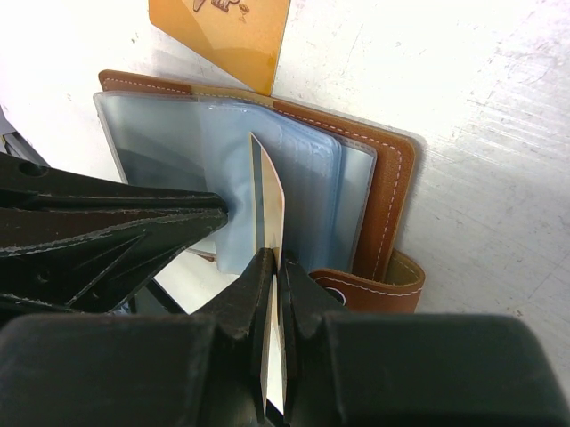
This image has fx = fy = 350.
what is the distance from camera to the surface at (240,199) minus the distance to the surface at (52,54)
-0.111 metres

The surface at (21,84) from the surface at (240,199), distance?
0.361 metres

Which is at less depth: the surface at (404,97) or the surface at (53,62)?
the surface at (404,97)

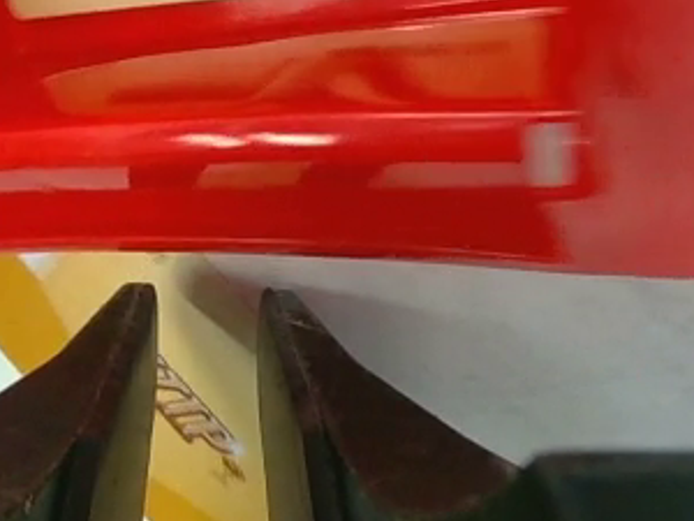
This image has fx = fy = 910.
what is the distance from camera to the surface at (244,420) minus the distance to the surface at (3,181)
0.052 metres

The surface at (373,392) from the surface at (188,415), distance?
0.076 metres

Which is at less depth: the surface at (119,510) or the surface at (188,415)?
the surface at (119,510)

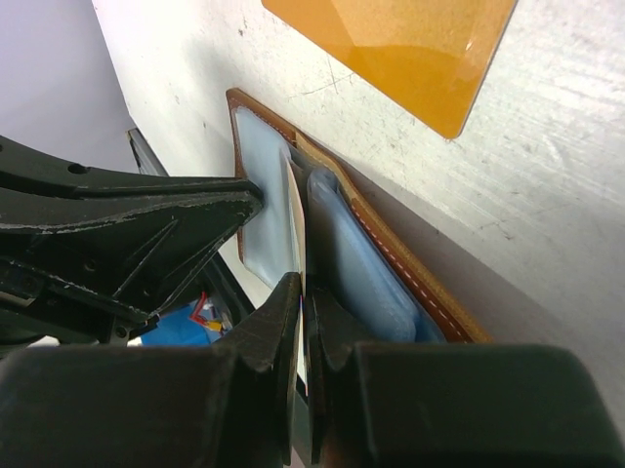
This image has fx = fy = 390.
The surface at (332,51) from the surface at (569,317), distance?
0.084 metres

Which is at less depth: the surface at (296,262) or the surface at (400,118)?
the surface at (400,118)

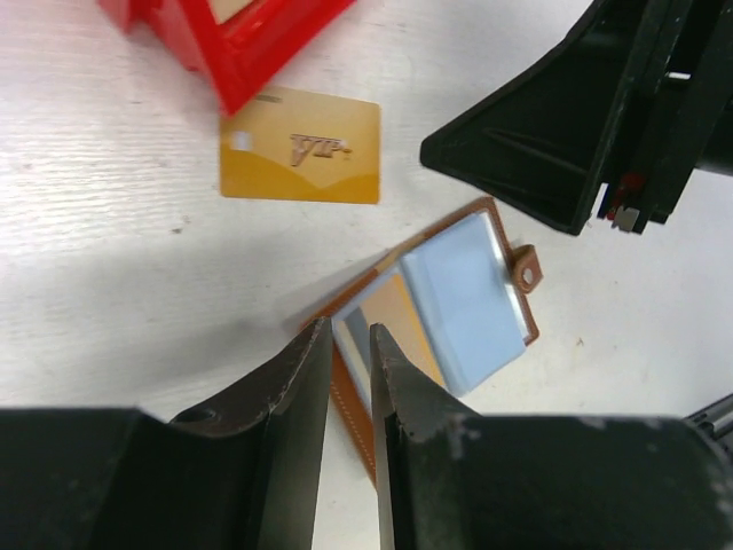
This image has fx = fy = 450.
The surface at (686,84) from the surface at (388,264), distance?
0.150 metres

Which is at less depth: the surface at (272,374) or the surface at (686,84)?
the surface at (272,374)

